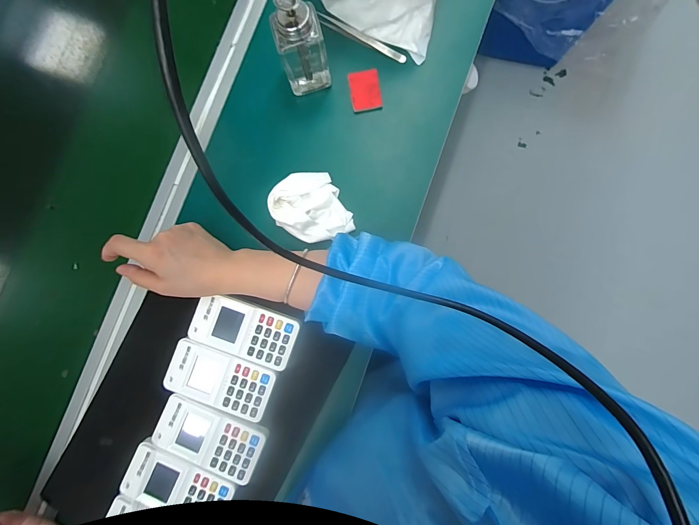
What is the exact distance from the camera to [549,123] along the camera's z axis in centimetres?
119.5

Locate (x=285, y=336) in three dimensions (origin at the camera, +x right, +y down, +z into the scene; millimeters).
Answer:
(-73, 84, 368)

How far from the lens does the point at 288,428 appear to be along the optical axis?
363mm

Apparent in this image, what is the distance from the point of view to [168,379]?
1.175ft

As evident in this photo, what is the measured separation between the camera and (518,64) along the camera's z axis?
119.3 centimetres

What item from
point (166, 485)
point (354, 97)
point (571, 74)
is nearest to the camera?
point (166, 485)

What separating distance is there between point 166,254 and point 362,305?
0.206 metres

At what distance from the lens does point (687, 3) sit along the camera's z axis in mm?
1166

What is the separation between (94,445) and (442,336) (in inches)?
16.09

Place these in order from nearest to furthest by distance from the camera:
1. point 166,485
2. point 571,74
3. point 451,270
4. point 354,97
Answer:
point 451,270 → point 166,485 → point 354,97 → point 571,74

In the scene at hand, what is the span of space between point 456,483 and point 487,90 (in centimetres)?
134.5

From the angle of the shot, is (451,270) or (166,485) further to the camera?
(166,485)

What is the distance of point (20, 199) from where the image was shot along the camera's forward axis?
0.588 meters

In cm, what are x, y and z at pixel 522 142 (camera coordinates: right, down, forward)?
(63.3, -43.7, 117.3)

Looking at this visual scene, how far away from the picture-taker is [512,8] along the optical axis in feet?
2.907

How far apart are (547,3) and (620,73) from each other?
46.5 centimetres

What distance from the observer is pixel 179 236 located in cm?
34.9

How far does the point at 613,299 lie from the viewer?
1.196m

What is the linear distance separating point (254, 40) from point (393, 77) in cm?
20.1

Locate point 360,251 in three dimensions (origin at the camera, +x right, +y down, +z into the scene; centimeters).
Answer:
(1.2, -1.1, 34.0)

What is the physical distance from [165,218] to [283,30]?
271 millimetres

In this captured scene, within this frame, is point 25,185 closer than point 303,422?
No

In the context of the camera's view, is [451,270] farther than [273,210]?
No
